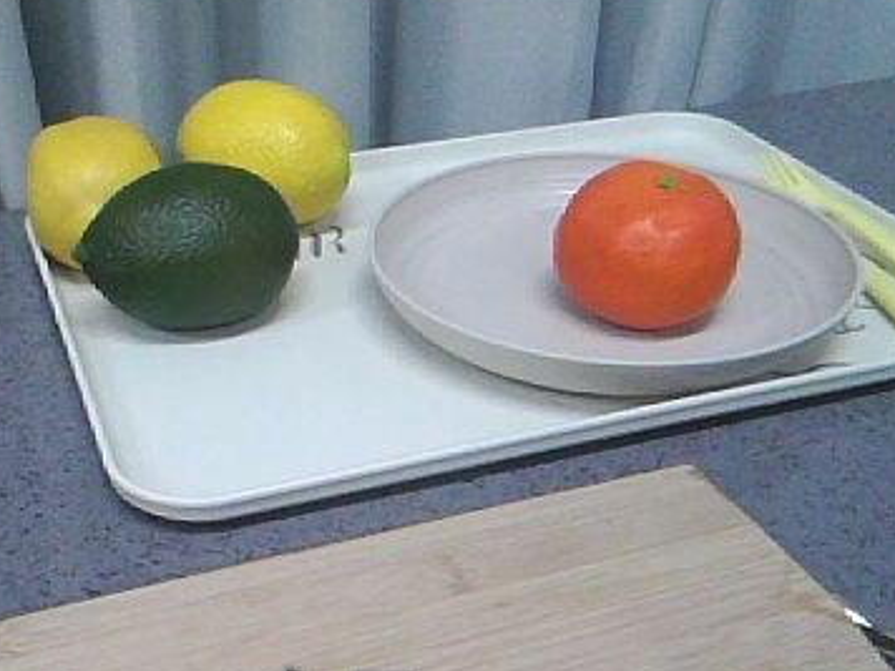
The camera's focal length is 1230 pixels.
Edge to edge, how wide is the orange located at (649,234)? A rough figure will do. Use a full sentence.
For the orange located at (649,234), the width is 0.07 m.
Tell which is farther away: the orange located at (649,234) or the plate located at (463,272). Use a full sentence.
When the orange located at (649,234) and the plate located at (463,272) are compared by camera distance, the farther is the plate.
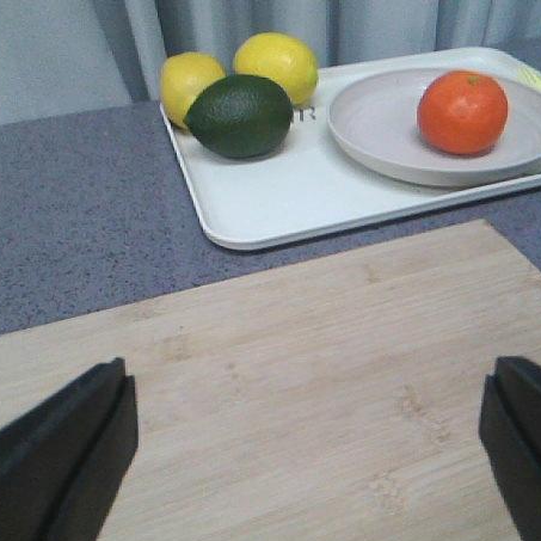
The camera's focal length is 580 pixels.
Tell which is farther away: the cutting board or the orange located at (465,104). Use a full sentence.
When the cutting board and the orange located at (465,104) are compared by camera distance, the farther is the orange.
